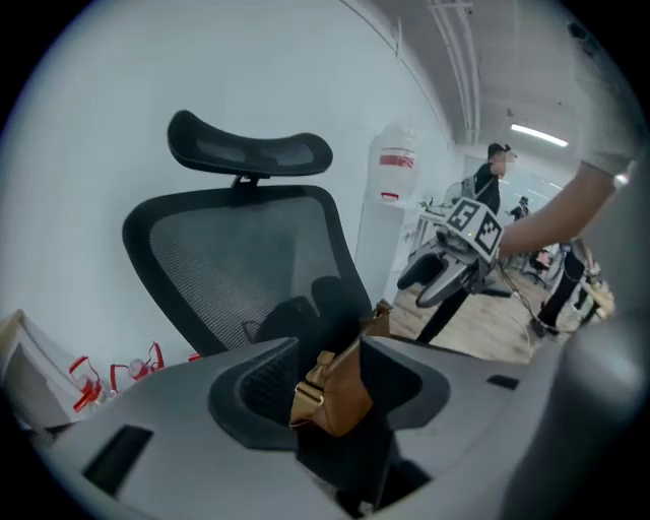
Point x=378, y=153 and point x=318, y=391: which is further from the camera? That would be point x=378, y=153.
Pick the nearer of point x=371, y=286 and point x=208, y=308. Point x=208, y=308 is nearer the lens.
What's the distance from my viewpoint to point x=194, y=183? Somewhere near 353 millimetres.
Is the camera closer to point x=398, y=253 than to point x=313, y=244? No
